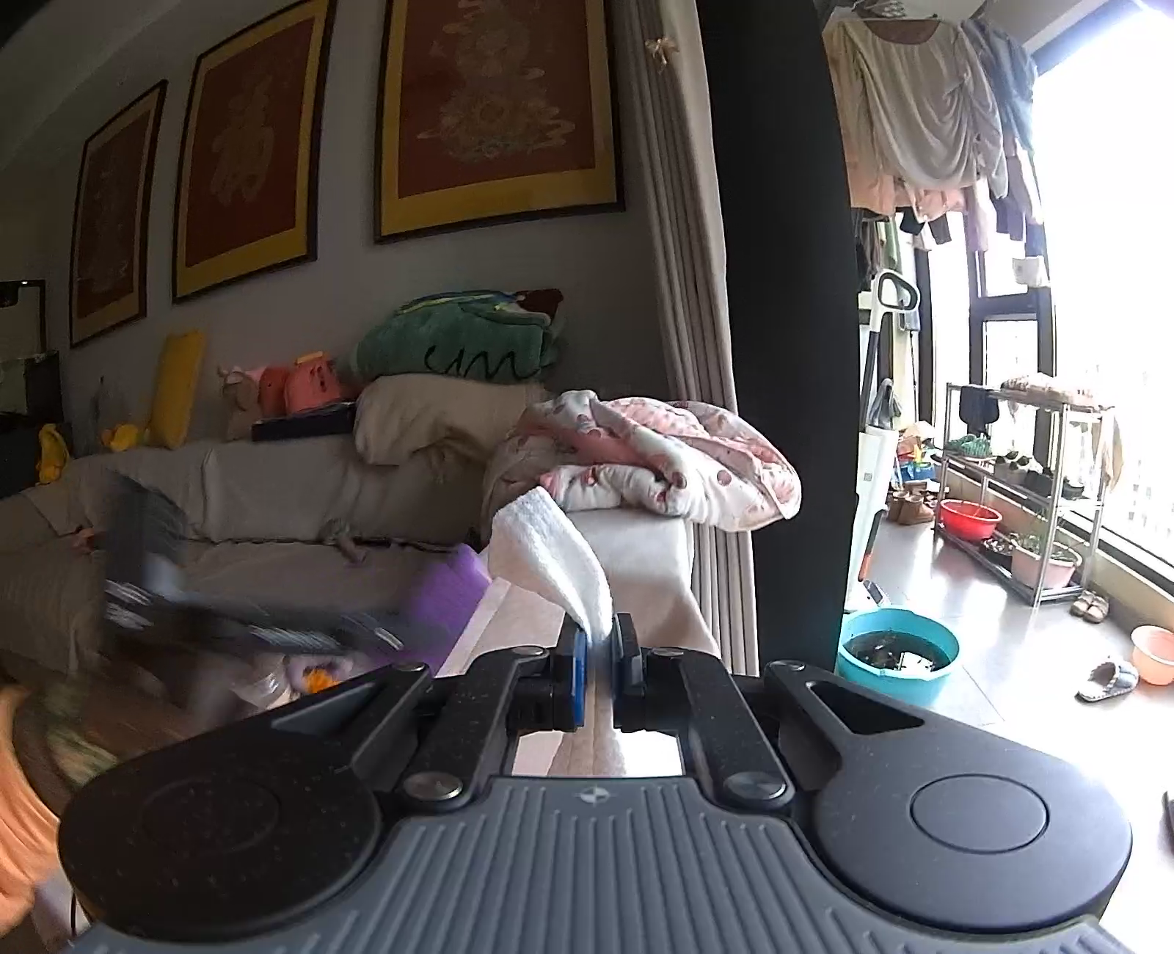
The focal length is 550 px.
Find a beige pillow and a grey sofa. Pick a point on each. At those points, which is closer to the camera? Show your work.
Beige pillow: pixel (434, 419), depth ≈ 112.2 cm
Grey sofa: pixel (279, 500), depth ≈ 129.3 cm
Depths: 112.2 < 129.3
Answer: beige pillow
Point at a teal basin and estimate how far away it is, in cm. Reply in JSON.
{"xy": [899, 654], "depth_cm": 133.3}
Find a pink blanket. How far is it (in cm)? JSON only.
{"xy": [661, 463], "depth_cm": 70.9}
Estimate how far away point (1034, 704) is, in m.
1.076
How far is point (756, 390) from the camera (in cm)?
101.0
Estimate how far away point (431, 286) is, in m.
1.342
